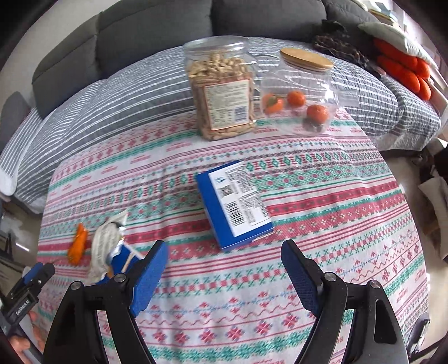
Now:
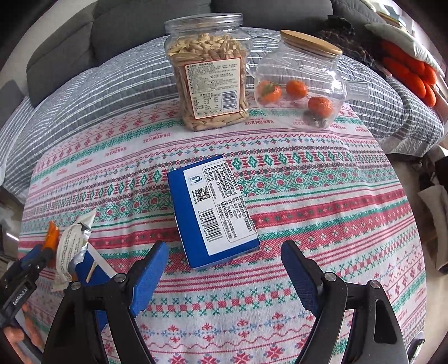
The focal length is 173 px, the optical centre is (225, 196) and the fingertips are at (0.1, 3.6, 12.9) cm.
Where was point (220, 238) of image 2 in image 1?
[243, 223]
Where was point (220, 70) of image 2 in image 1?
[232, 89]
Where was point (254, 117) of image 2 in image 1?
[261, 127]
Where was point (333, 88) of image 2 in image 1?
[327, 98]
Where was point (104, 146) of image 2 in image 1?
[127, 155]
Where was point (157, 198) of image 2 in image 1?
[186, 197]
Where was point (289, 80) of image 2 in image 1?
[289, 91]
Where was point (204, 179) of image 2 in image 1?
[227, 179]
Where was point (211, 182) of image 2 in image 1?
[233, 181]
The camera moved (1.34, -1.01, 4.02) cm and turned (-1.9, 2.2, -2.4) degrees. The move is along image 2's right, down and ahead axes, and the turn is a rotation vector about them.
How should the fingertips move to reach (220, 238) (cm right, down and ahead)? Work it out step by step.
Same point in image 1: (243, 223)
Lens distortion: small
With the camera's turn undone = (243, 223) rotated by (1.9, -2.2, 2.4) degrees = (235, 218)
Parallax in y = 218 - 238 = -20 px
Pixels from centre = 218 - 196 = 22 px
Depth = (focal length * move down - pixels from centre * move ahead) / parallax = (173 * (-1.01) - 22 * 4.02) / (-20) = (-174.73 - 88.44) / (-20) = -263.17 / (-20) = 13.2 cm
Right of the camera = (x - centre x) * depth / focal length = (220 - 225) * 13.2 / 173 = -0.4 cm
Down from the camera = (y - centre y) * depth / focal length = (238 - 196) * 13.2 / 173 = 3.2 cm
From the fingertips = (right, down, depth) - fingertips = (-0.4, 3.2, 13.2) - (0.1, 3.6, 12.9) = (-0.5, -0.4, 0.3) cm
Would closing now pinch that exact spot? yes
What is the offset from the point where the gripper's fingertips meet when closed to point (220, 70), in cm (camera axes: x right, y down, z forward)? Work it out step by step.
Same point in image 1: (232, 89)
Lens distortion: too large to triangulate
Depth ≈ 14.2 cm
Right of the camera ≈ -0.5 cm
Down from the camera ≈ -13.0 cm
From the fingertips = (right, down, depth) - fingertips = (-0.5, -13.0, 14.2) - (0.1, 3.6, 12.9) = (-0.6, -16.6, 1.3) cm
Would closing now pinch that exact spot? no
